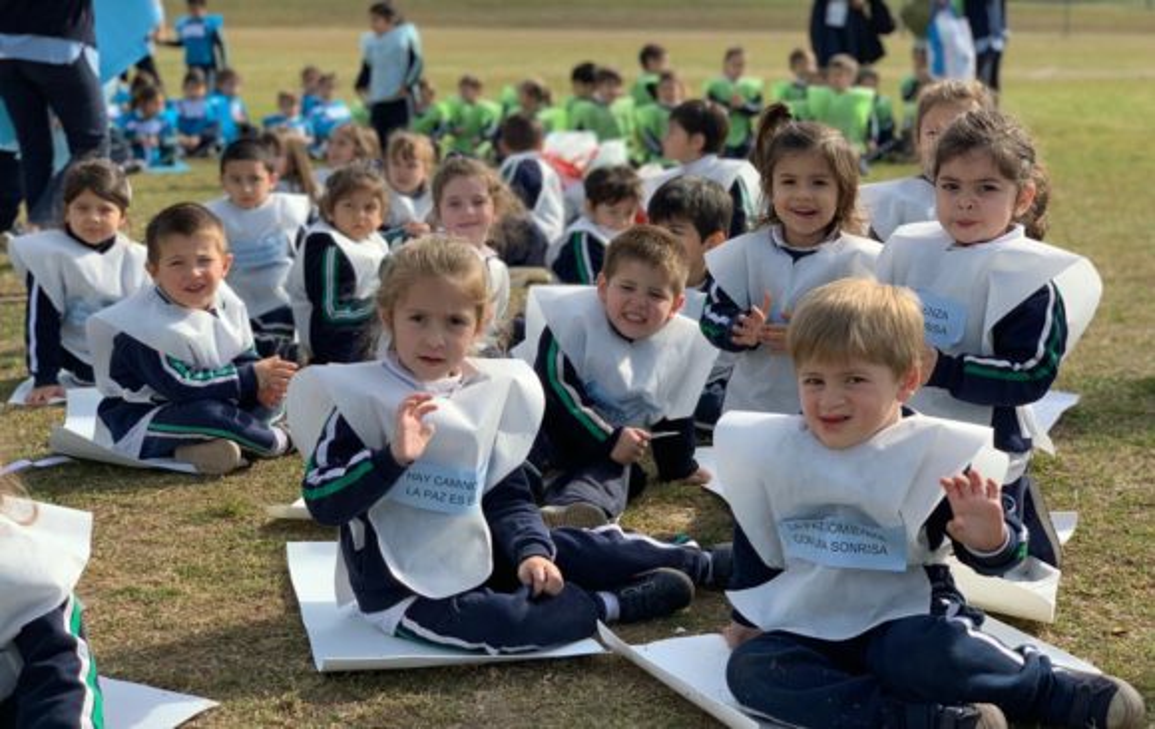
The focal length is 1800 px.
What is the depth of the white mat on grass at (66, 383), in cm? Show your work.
Endpoints: (7, 400), (93, 385)
True size ≈ 35.8 cm
Apparent size = √((93 − 7)² + (400 − 385)²) = 87 px
Distance from the camera = focal length × true size ÷ apparent size = 1800 × 35.8 ÷ 87 = 740.7 cm
